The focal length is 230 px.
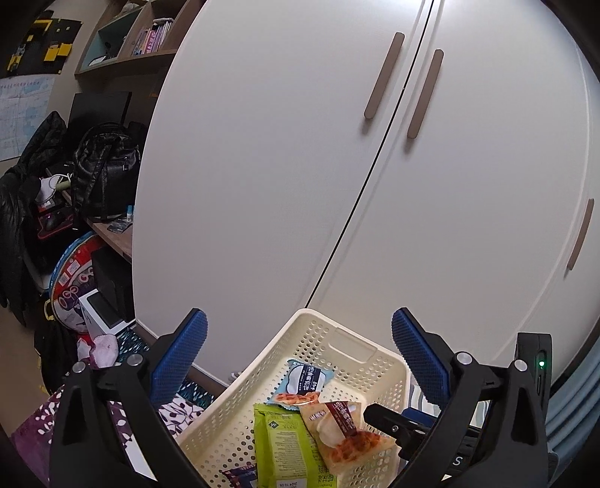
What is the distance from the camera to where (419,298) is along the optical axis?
1.092 ft

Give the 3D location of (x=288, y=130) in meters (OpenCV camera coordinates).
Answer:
(-0.013, -0.173, 0.313)

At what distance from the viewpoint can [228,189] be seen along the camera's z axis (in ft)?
1.21

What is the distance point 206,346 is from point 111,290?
396 mm

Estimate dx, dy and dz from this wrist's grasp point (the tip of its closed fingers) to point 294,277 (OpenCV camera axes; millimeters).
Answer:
(-3, 17, 252)

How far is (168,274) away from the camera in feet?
1.56

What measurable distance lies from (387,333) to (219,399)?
11.96 inches

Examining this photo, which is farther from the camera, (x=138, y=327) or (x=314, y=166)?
(x=138, y=327)

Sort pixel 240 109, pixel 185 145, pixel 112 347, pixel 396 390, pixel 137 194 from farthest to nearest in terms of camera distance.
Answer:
1. pixel 112 347
2. pixel 137 194
3. pixel 185 145
4. pixel 240 109
5. pixel 396 390

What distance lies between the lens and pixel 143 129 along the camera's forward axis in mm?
693

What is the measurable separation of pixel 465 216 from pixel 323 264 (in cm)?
23.9

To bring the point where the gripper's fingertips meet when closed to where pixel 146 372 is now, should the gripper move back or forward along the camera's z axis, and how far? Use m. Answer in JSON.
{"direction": "back", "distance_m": 0.073}

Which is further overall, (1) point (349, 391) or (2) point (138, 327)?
(2) point (138, 327)

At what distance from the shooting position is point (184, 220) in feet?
1.36

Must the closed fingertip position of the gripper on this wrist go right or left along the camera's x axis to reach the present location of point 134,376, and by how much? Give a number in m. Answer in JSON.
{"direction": "left", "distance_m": 0.052}

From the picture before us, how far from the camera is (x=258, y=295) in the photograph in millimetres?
415

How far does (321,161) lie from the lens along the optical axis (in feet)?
1.03

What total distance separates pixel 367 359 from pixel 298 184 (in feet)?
0.94

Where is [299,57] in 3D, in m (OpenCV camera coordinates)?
(0.004, -0.291, 0.269)

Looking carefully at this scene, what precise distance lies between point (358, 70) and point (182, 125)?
0.32 m

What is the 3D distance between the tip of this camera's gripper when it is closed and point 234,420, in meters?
0.23

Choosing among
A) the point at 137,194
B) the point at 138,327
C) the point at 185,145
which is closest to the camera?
the point at 185,145

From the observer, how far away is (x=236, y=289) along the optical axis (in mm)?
426

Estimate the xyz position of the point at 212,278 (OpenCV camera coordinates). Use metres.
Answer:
(-0.168, 0.064, 0.436)

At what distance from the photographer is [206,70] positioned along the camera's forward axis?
30.9 centimetres

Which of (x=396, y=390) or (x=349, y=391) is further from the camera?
(x=349, y=391)

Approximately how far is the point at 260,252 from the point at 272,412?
9.94 inches
